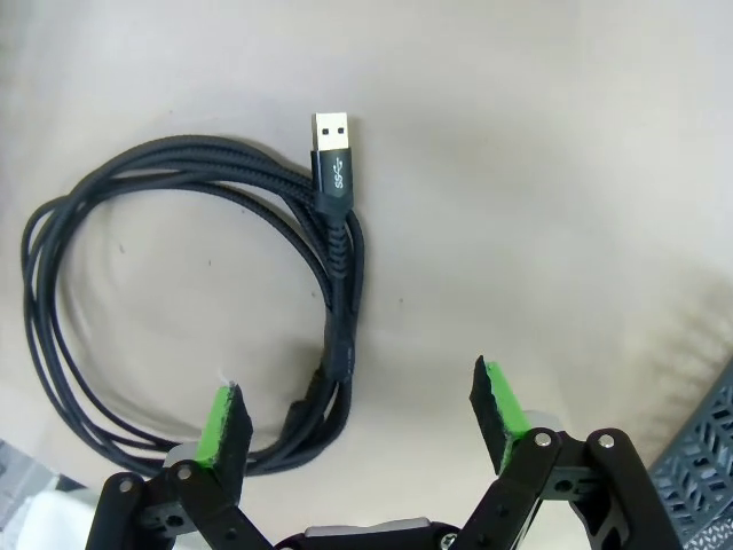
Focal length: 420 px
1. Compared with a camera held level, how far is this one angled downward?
about 67°
